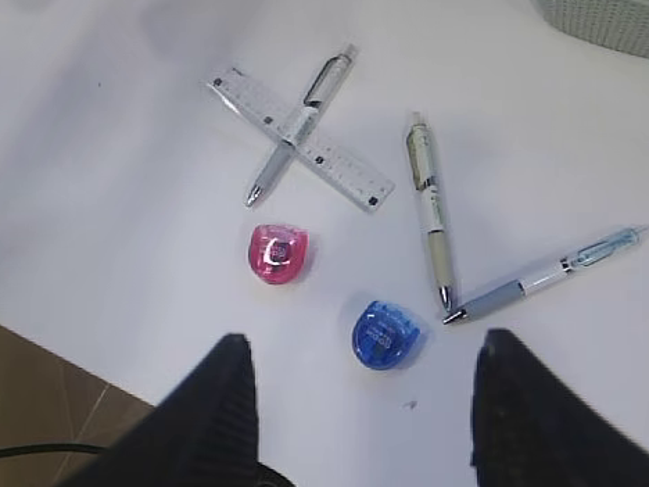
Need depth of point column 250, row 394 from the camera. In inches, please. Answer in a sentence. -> Point column 250, row 394 sits 4.5 inches from the camera.
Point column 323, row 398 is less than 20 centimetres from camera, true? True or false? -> false
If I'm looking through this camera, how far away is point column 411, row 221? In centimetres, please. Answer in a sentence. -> From the viewpoint of this photo, point column 411, row 221 is 47.5 centimetres away.
